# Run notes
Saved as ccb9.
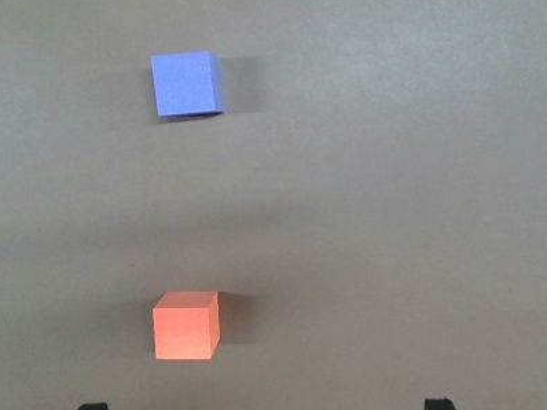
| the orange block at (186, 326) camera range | 58.7 centimeters. |
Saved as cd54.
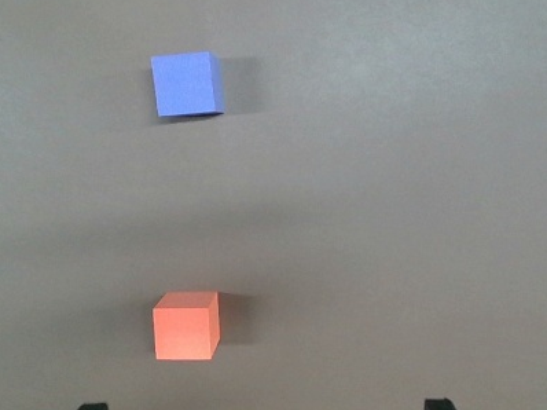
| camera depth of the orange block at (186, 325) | 58.7 centimeters. |
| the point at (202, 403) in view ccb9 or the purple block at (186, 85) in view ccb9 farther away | The point at (202, 403) in view ccb9. |
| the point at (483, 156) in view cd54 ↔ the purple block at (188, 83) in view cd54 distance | 33.0 centimeters. |
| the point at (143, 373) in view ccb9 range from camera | 66.4 centimeters. |
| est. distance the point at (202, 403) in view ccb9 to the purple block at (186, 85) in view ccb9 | 38.7 centimeters. |
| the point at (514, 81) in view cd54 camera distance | 57.1 centimeters. |
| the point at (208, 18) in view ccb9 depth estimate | 58.7 centimeters. |
